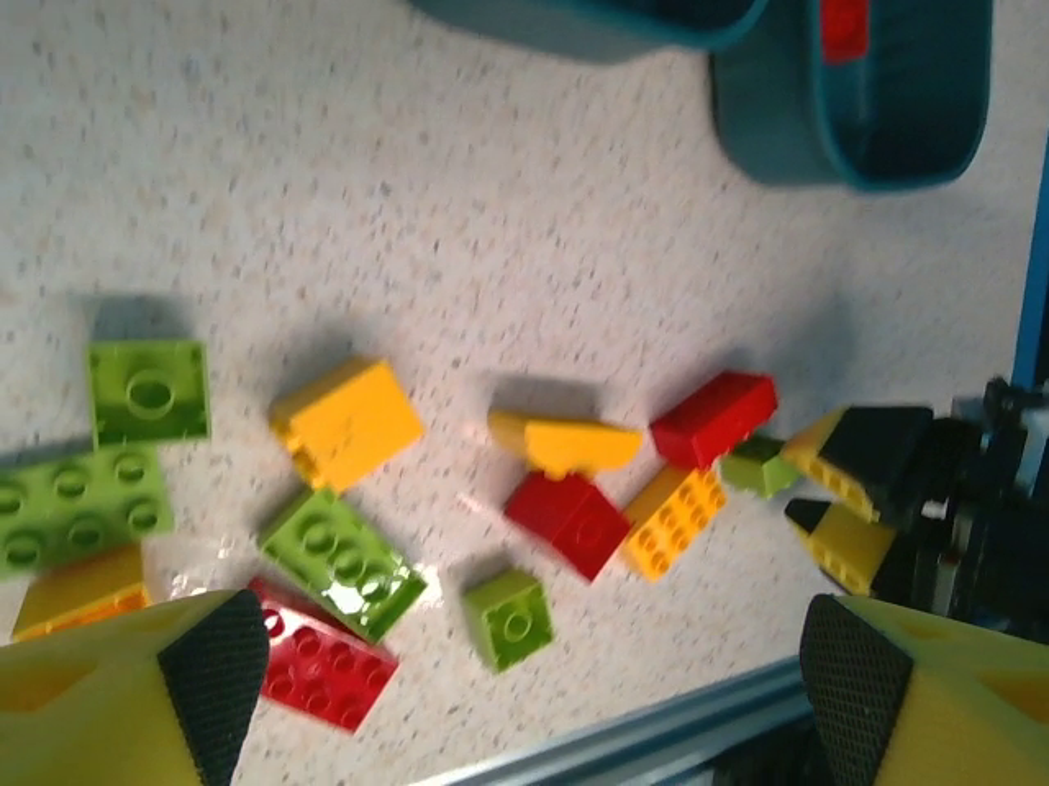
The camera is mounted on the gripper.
Q: Which side of the frame, left or right, would you cut away to lose the small green brick at (x=322, y=541) while keeping the yellow brick at (x=559, y=446)? Answer in JSON.
A: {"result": "left"}
Q: Suppose I rotate this shot 90° counterclockwise to make it portrait. Will the yellow lego at (x=348, y=421) sit higher or lower in the frame than the yellow brick at (x=559, y=446)? Answer in JSON.
A: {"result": "lower"}
Q: Cropping away the half of the image without the small green brick at (x=322, y=541), which half would be kept, left or right? Answer in JSON.
A: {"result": "left"}
